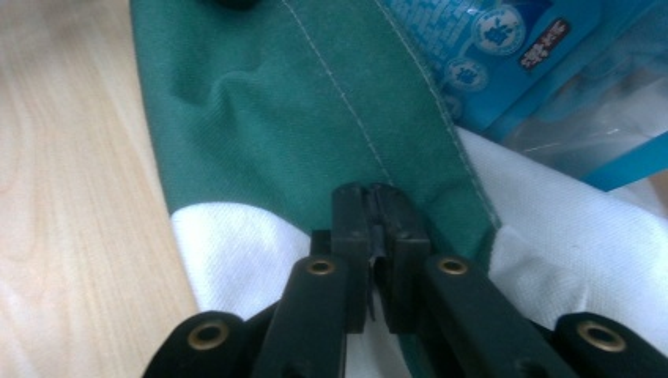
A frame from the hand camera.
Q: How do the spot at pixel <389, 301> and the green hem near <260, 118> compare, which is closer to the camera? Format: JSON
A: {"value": "spot at pixel <389, 301>"}
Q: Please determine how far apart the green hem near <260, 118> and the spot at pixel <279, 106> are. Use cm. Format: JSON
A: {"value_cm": 0.9}
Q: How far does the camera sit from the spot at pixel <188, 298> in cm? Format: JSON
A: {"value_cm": 12.7}
